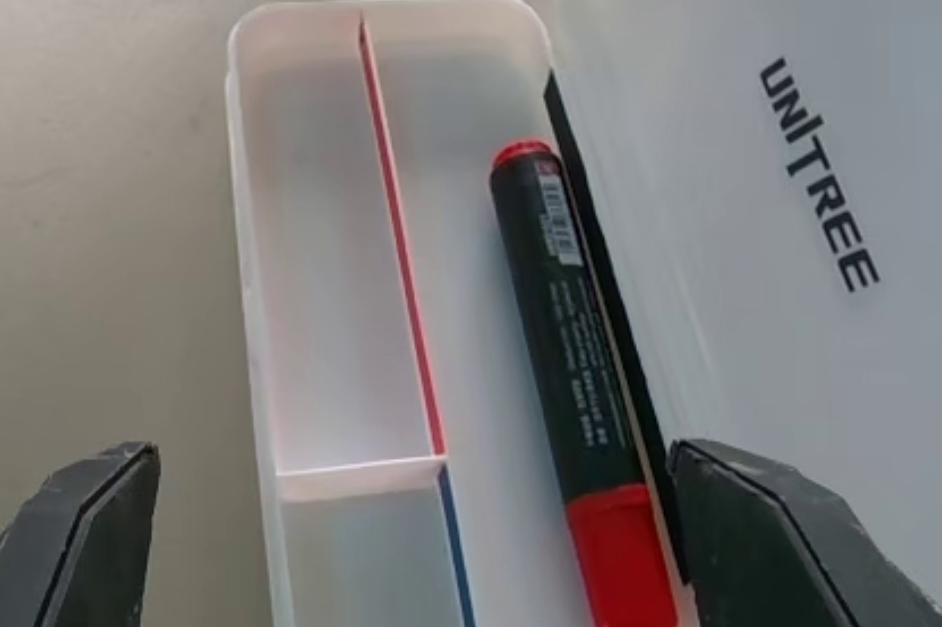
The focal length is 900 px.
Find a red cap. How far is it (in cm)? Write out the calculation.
Position in the image: (614, 526)
Endpoints: (585, 584), (664, 564)
Apparent size = √((664 - 585)² + (584 - 564)²) = 81 px
Actual size ≈ 1.7 cm
Distance = focal length · actual size / apparent size = 900 · 1.7 / 81 = 18.9 cm
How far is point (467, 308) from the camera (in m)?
0.22
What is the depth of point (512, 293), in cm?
22.1
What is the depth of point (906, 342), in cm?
14.9
